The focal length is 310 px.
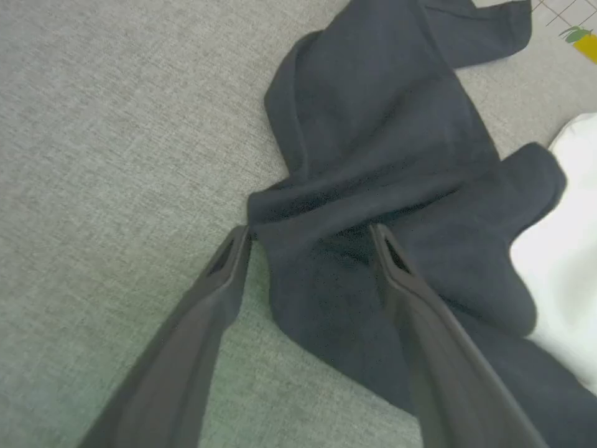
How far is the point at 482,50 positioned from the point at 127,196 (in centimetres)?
24.1

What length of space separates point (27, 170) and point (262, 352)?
0.11 m

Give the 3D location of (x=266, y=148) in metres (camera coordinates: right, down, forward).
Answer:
(-0.014, -0.034, 0.135)

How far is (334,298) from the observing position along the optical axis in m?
0.12

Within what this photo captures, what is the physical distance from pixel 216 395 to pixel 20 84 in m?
0.14

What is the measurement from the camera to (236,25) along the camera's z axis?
152 millimetres

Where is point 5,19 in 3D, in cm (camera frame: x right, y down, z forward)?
(-12.7, -8.8, 12.1)

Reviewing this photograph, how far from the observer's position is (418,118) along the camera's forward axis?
0.16 meters

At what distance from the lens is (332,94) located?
15.5 cm

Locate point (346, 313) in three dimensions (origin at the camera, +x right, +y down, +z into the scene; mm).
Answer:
(19, 36, 125)

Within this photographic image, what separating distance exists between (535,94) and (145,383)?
0.932 feet

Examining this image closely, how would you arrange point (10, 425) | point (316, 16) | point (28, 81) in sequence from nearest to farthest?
point (10, 425) < point (28, 81) < point (316, 16)

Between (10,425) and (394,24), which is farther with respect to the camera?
(394,24)

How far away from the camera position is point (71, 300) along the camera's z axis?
4.00 inches

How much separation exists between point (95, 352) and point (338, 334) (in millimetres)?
86

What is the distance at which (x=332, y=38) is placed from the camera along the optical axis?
0.533 ft

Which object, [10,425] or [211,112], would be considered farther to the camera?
[211,112]

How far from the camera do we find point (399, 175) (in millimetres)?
149

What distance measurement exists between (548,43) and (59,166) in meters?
0.35

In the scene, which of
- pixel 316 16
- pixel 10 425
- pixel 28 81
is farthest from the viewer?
pixel 316 16

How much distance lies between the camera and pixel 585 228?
0.584 ft

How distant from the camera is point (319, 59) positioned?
15.7cm
